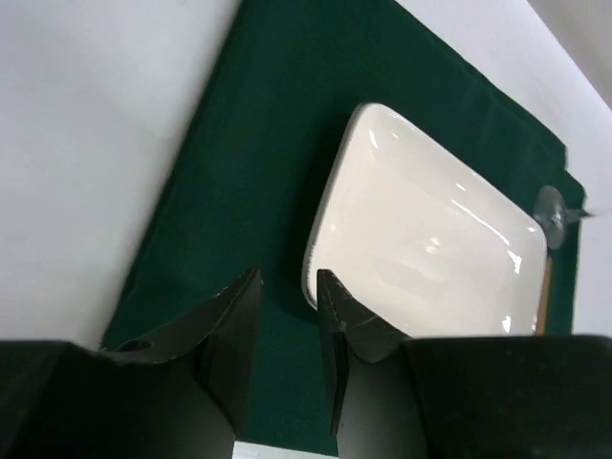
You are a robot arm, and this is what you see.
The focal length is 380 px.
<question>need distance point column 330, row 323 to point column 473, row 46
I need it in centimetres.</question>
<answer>Roughly 39.4 centimetres.</answer>
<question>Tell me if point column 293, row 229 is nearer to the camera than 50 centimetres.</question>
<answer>Yes</answer>
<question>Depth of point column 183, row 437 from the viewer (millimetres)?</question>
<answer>Close to 66 millimetres.</answer>
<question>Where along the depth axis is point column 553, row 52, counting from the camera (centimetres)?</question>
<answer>Its depth is about 48.1 centimetres.</answer>
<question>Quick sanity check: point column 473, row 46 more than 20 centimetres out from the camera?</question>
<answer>Yes</answer>
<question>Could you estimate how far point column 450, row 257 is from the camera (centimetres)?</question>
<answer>It's roughly 32.2 centimetres from the lens.</answer>
